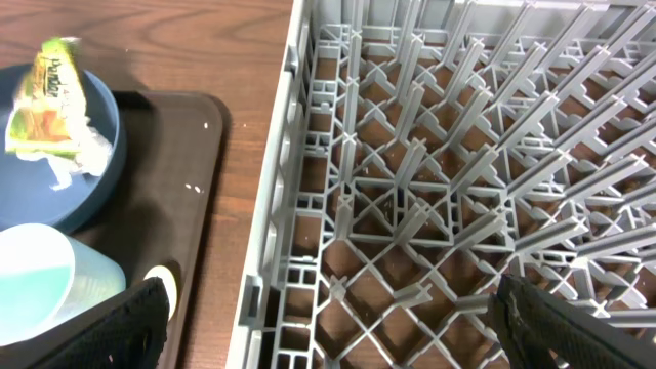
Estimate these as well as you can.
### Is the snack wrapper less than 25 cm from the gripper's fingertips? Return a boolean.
false

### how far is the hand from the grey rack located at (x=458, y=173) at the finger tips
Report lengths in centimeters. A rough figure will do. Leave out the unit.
24

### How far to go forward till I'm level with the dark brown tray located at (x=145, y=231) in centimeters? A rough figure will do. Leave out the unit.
20

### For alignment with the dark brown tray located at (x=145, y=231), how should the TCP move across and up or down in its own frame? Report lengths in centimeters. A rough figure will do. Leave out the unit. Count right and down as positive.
-17, 10

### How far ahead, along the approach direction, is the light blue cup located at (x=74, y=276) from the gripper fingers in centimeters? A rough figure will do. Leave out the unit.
10

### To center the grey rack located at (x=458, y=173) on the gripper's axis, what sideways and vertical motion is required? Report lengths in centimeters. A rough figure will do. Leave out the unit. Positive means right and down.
12, 4

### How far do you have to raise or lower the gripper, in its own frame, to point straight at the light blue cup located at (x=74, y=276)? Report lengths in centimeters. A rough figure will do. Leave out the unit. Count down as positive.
7

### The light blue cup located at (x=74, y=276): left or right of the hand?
left

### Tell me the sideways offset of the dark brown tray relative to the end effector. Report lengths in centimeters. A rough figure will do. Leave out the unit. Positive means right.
-17

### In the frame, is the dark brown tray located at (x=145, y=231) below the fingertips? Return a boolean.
false

